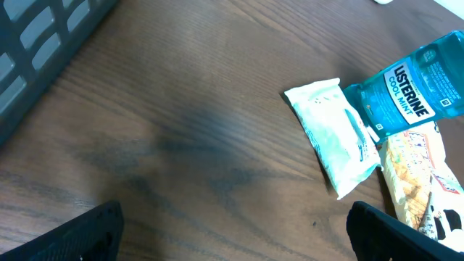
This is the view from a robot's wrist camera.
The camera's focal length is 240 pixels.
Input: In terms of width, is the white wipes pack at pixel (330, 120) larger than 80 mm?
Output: Nope.
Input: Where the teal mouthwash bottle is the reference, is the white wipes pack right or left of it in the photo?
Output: Left.
